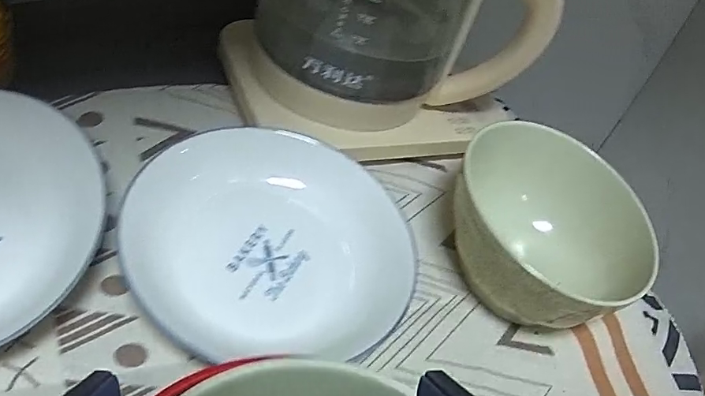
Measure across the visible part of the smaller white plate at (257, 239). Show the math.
Real size ≈ 18.0 cm
Edges: (118, 246), (412, 241)
Size in pixels = sqrt((412 - 118)^2 + (246 - 241)^2) = 294 px
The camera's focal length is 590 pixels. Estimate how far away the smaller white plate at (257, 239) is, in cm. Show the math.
Distance = focal length * real size / size in pixels = 590 * 18.0 / 294 = 36.1 cm
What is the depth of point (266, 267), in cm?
36.6
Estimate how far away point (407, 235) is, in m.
0.365
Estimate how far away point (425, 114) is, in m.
0.456
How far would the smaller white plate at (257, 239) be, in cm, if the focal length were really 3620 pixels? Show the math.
Distance = focal length * real size / size in pixels = 3620 * 18.0 / 294 = 221.6 cm
